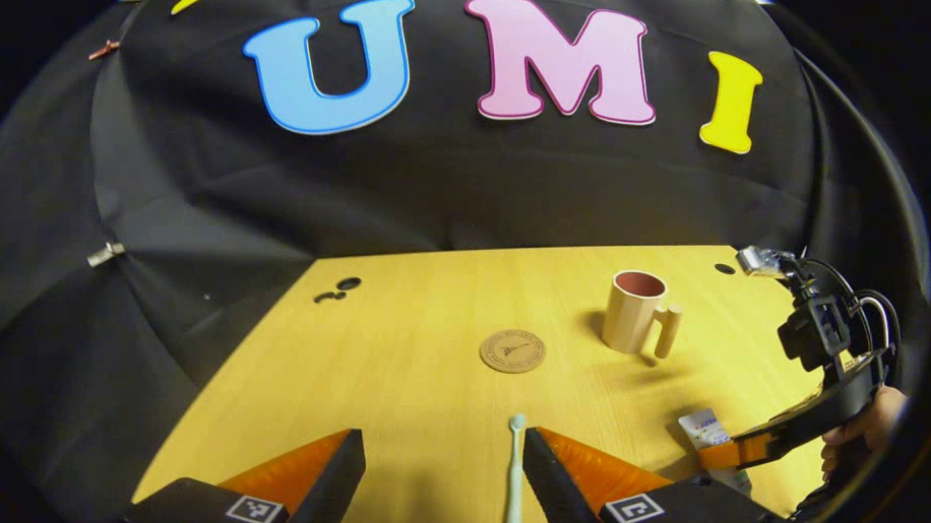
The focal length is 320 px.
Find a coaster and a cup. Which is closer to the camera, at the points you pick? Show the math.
Coaster: at (511, 350), depth ≈ 41.9 cm
Cup: at (635, 312), depth ≈ 34.6 cm
Comparison: 34.6 < 41.9
Closer to the camera: cup
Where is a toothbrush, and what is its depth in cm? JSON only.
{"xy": [513, 481], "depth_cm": 24.5}
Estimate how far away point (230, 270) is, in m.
0.637
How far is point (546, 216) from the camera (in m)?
0.626
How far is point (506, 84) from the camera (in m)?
0.457
